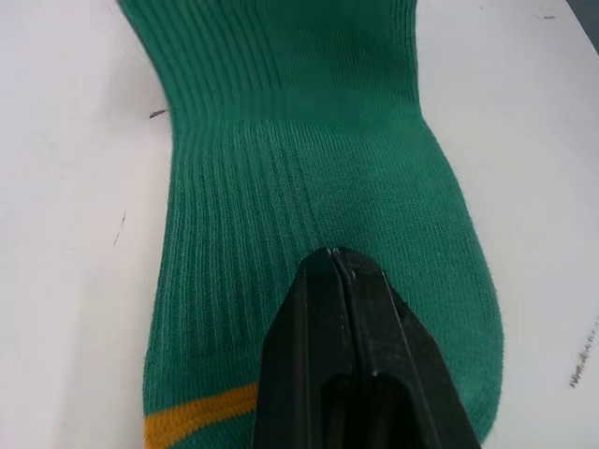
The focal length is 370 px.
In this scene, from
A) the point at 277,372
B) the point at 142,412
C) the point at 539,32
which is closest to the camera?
the point at 277,372

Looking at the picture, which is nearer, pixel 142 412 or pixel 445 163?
pixel 142 412

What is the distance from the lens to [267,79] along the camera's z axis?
0.392ft

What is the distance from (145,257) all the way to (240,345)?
40 mm

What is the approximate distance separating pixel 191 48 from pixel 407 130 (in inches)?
2.91

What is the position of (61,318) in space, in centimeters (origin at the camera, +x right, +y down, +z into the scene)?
(-6.8, 2.7, 10.4)

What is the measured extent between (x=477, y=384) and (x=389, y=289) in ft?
0.133

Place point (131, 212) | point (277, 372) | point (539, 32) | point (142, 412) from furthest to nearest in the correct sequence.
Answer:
point (539, 32) > point (131, 212) > point (142, 412) > point (277, 372)

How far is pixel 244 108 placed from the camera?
12.0 centimetres

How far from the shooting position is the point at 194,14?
4.40 inches

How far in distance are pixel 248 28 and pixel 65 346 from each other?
10.7 cm

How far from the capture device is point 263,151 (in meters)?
0.113

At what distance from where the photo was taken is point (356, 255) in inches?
3.27

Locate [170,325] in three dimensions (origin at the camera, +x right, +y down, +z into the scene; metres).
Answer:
(-0.032, 0.025, 0.090)

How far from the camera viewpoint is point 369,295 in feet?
0.231

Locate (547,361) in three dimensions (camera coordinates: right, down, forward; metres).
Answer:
(0.070, 0.039, 0.104)

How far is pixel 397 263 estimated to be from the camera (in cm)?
10.1

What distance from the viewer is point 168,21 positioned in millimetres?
113

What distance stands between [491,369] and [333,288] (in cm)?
5.5

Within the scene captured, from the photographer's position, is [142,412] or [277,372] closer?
[277,372]

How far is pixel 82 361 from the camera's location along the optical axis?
96 millimetres

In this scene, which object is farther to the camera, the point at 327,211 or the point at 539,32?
the point at 539,32

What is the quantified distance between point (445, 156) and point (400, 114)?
0.021 m
